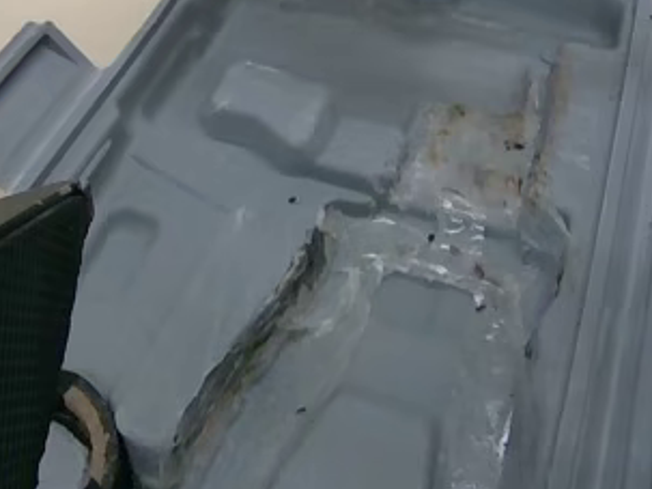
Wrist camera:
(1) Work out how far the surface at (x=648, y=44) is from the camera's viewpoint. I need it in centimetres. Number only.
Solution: 20.6
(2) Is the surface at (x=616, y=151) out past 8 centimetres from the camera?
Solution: Yes
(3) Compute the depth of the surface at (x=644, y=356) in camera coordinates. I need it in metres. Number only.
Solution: 0.162
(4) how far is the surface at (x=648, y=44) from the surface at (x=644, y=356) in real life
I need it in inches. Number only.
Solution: 3.3
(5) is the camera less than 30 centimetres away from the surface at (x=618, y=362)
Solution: Yes
